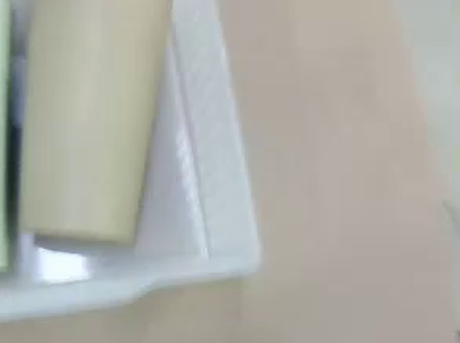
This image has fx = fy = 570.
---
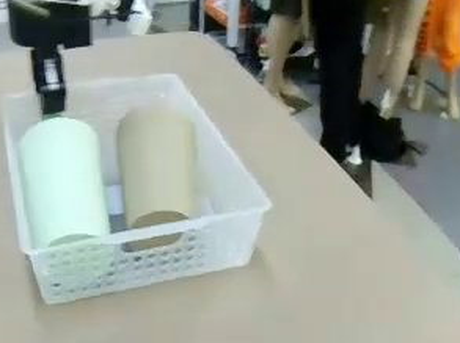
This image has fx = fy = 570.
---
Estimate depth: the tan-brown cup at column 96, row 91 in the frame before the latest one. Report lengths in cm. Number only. 28.1
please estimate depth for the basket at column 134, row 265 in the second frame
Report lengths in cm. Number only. 47.2
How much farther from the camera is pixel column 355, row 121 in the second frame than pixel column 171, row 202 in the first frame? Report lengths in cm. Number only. 196.2
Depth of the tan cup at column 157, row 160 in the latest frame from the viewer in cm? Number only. 52.1
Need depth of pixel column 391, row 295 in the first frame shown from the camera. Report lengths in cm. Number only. 37.4
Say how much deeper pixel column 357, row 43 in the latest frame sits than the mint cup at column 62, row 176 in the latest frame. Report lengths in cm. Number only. 164.7
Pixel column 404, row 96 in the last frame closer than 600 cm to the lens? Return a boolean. True
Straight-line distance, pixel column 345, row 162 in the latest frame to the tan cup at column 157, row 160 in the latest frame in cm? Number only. 189.6
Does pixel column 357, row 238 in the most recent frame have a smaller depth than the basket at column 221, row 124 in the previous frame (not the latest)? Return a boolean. False
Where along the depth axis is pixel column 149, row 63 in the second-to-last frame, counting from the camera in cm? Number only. 30.0
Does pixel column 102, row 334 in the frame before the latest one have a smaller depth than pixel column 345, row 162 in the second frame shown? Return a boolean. True
